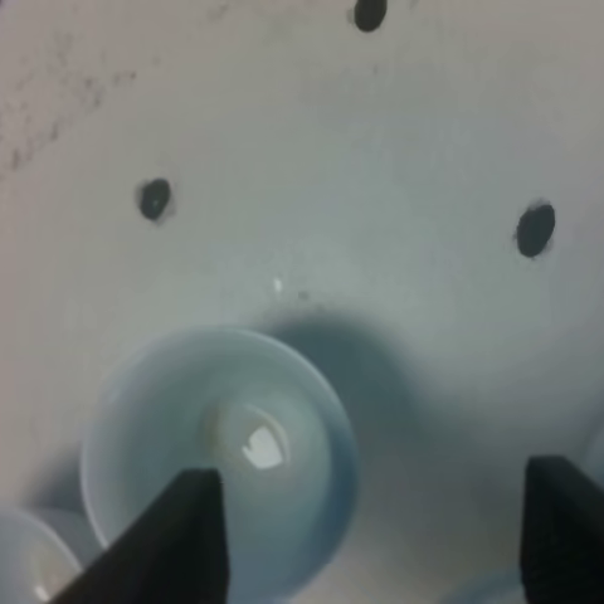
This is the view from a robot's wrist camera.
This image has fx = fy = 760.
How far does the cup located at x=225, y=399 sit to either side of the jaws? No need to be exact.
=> left: 3 cm
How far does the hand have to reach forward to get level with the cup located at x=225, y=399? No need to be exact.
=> 6 cm
